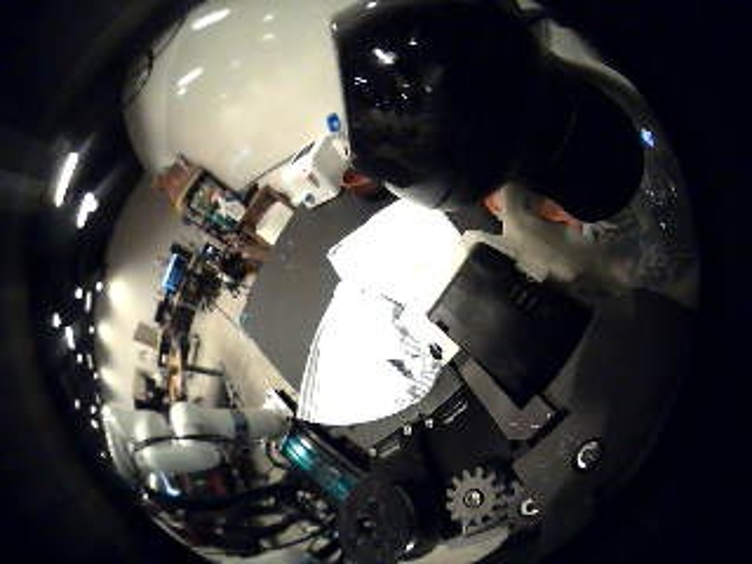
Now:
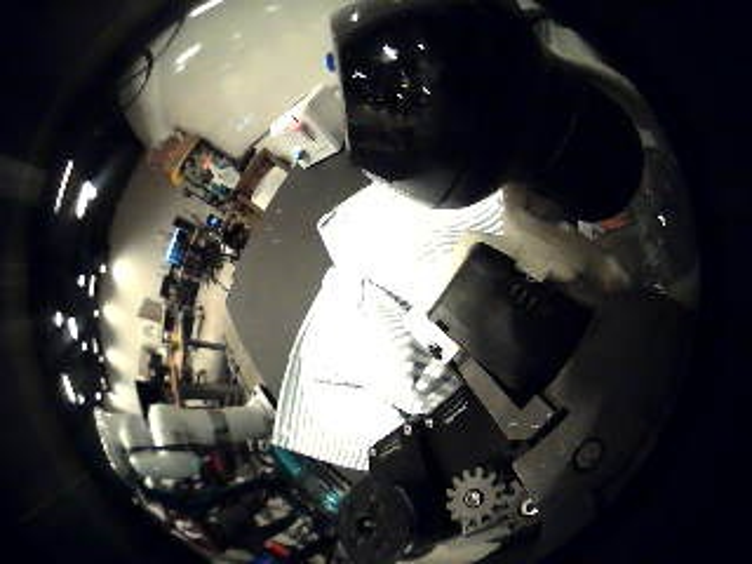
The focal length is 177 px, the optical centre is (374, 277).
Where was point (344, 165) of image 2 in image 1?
[344, 203]
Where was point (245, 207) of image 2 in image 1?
[249, 239]
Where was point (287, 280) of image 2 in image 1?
[304, 296]
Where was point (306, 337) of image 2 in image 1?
[323, 333]
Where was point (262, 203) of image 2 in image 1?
[268, 235]
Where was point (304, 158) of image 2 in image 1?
[310, 200]
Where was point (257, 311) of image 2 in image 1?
[276, 322]
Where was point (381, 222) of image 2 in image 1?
[374, 250]
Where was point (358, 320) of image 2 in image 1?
[362, 314]
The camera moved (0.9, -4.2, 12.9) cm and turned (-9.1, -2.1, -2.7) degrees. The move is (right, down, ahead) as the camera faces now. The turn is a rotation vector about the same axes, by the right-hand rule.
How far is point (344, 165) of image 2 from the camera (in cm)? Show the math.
In image 1: (344, 203)
Lens distortion: too large to triangulate
Estimated depth ≈ 43.2 cm
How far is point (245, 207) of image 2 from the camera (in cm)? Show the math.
In image 1: (249, 239)
Lens distortion: too large to triangulate
Estimated depth ≈ 105.2 cm
